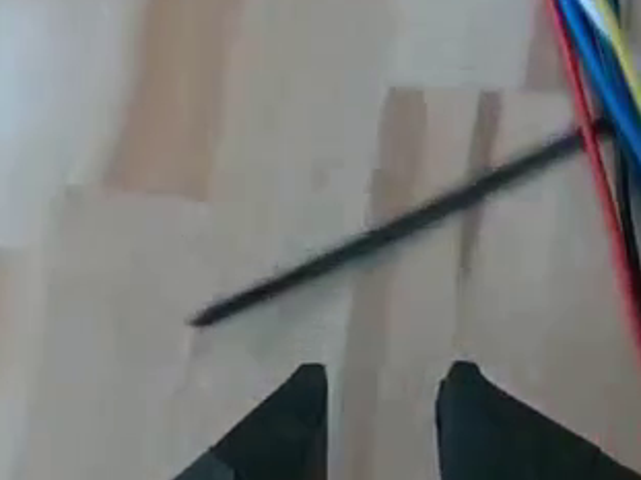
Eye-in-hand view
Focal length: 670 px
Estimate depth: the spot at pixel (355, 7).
17.3cm
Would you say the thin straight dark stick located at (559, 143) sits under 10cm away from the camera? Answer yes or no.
No
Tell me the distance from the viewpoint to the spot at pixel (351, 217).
16.3cm
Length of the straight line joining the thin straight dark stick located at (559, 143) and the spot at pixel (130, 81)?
11.6cm
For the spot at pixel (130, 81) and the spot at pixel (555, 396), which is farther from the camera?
The spot at pixel (130, 81)
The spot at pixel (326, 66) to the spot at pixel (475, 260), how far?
6.2cm
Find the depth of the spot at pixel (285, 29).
17.7cm
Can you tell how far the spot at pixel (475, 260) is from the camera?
15.3cm
